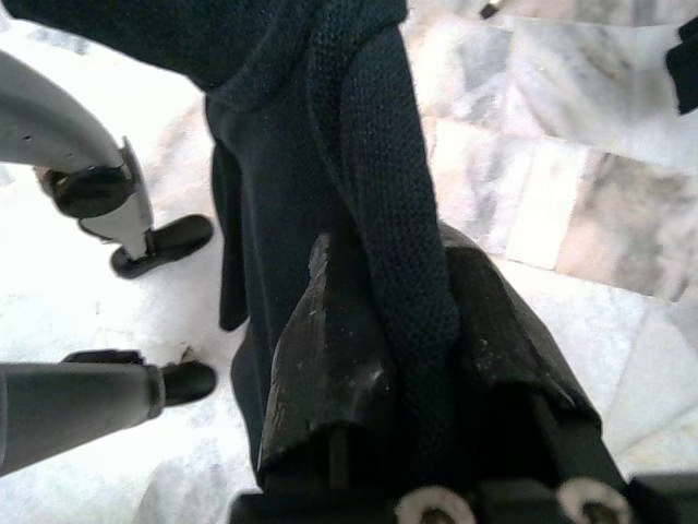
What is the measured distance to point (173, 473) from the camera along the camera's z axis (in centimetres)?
69.5

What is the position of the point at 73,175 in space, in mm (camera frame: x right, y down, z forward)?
(-267, -80, 420)

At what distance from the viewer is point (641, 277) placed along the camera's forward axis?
882mm

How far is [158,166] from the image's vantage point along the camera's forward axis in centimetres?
81.0

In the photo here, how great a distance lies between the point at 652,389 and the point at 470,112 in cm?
65.3

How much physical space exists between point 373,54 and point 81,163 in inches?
17.17

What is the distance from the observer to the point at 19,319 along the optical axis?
72.8 centimetres

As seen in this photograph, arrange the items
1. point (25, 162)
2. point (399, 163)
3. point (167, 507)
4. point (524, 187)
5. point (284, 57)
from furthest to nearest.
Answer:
point (524, 187), point (167, 507), point (25, 162), point (284, 57), point (399, 163)

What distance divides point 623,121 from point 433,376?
3.617 ft

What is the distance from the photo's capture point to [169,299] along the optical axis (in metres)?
0.755

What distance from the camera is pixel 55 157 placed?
38.3 centimetres

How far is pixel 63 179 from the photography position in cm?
42.1

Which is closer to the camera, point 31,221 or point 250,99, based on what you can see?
point 250,99

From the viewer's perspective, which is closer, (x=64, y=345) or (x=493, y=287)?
(x=493, y=287)

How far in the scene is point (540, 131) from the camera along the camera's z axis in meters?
0.914

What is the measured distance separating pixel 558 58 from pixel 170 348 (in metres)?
0.986

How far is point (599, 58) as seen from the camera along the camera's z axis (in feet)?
3.156

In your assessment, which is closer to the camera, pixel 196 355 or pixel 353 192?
pixel 353 192

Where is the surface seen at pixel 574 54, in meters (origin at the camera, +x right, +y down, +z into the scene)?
(0.495, -0.449, 0.957)

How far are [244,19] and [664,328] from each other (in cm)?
103.4

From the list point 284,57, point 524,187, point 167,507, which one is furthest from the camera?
point 524,187

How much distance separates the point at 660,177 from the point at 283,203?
1.077m

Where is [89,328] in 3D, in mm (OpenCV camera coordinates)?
(-438, 118, 734)
